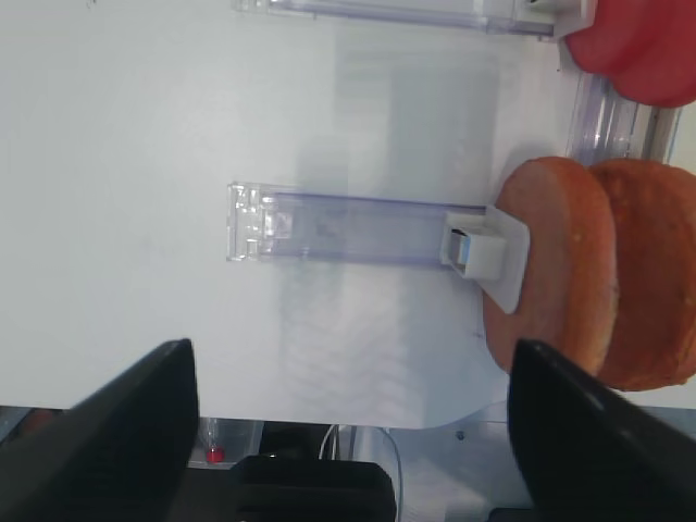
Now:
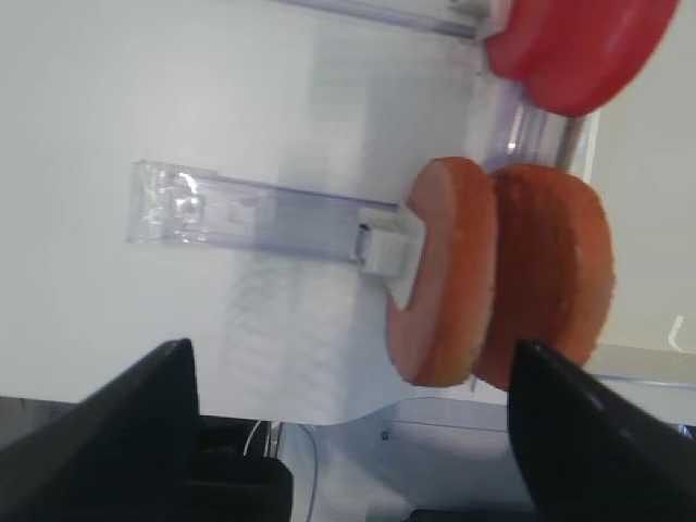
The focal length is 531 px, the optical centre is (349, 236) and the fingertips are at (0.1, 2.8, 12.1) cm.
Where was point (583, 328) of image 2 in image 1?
out of view
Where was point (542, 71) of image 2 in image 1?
[639, 64]
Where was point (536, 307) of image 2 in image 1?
[655, 305]
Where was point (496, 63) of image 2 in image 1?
[581, 59]
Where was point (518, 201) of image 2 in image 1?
[621, 197]
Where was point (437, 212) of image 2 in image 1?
[543, 214]
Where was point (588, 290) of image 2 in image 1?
out of view
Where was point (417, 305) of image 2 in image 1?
[527, 308]
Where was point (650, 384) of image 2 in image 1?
out of view
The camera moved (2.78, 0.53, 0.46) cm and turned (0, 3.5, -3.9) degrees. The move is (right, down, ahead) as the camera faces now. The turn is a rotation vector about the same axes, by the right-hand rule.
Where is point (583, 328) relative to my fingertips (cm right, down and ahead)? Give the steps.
In image 1: out of view, so can't triangulate
Depth by eye ≈ 18.5 cm
Right of the camera = (x - centre x) * depth / focal length = (583 - 349) * 18.5 / 531 = 8.2 cm
Down from the camera = (y - centre y) * depth / focal length = (328 - 236) * 18.5 / 531 = 3.2 cm
Offset = (right, down, depth) - fingertips = (8.2, 3.2, 18.5) - (0.1, 2.8, 12.1) = (8.1, 0.4, 6.4) cm
Would the fingertips close on that exact spot? no
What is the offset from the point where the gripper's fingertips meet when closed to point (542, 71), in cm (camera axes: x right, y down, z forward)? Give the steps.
In image 1: (639, 64)
Lens distortion: small
Corrected for the turn = (639, 64) rotated by (0, -3.5, 3.9) degrees = (609, 88)
Parallax in x = 609 - 542 = 67 px
Pixels from centre = 609 - 349 = 260 px
Depth = (focal length * move right - pixels from centre * move ahead) / parallax = (531 * 2.78 - 260 * 0.46) / 67 = (1476.18 - 119.6) / 67 = 1356.58 / 67 = 20.2 cm
Right of the camera = (x - centre x) * depth / focal length = (542 - 349) * 20.2 / 531 = 7.3 cm
Down from the camera = (y - centre y) * depth / focal length = (71 - 236) * 20.2 / 531 = -6.3 cm
Offset = (right, down, depth) - fingertips = (7.3, -6.3, 20.2) - (0.1, 2.8, 12.1) = (7.2, -9.1, 8.1) cm
Would the fingertips close on that exact spot? no
